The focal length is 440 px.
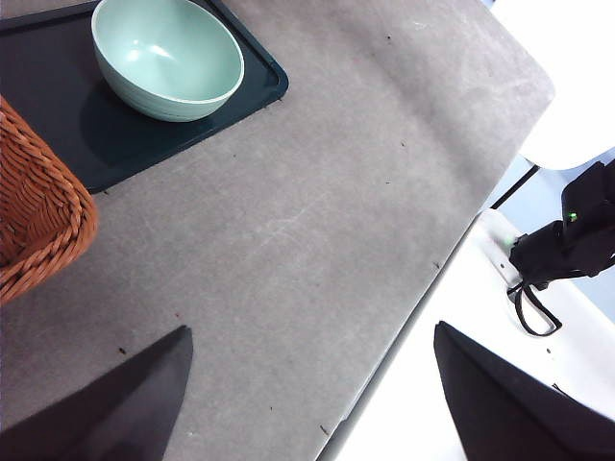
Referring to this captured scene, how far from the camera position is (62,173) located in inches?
10.37

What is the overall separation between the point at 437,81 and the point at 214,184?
418 millimetres

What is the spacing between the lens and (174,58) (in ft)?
1.36

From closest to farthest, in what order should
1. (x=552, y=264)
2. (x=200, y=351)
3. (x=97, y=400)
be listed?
(x=97, y=400)
(x=200, y=351)
(x=552, y=264)

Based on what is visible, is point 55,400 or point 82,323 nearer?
point 55,400

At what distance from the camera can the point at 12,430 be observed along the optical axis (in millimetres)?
73

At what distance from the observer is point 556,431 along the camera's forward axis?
7.1 cm

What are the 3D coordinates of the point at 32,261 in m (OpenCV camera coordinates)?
(-0.153, 0.017, 0.237)

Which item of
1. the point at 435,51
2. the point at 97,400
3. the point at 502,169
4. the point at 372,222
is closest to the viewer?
the point at 97,400

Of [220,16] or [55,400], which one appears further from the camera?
[220,16]

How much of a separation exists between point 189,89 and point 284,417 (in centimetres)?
30.0

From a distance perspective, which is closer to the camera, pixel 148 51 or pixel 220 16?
pixel 148 51

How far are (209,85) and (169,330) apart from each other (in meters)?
0.23

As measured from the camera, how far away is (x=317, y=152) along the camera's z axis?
0.47 metres

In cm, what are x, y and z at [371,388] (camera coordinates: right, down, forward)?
(4.8, 13.5, 37.4)

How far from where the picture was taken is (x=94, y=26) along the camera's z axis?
33.1 cm

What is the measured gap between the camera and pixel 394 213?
480 millimetres

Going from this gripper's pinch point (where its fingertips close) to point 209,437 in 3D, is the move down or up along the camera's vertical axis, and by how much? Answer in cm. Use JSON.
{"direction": "down", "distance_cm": 11.0}

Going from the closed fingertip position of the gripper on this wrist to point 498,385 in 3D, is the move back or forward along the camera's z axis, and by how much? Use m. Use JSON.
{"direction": "back", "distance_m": 0.037}

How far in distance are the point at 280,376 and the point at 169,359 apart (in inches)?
9.76

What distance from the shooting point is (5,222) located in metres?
0.29

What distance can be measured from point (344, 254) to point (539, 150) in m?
1.09

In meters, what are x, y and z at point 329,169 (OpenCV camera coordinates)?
(0.015, -0.066, 0.463)

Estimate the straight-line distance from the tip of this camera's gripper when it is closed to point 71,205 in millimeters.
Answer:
204

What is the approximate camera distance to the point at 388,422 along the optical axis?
36.4 cm

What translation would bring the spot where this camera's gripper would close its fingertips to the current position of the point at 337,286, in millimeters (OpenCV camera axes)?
(20, 22, 278)

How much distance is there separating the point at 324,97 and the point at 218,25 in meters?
0.15
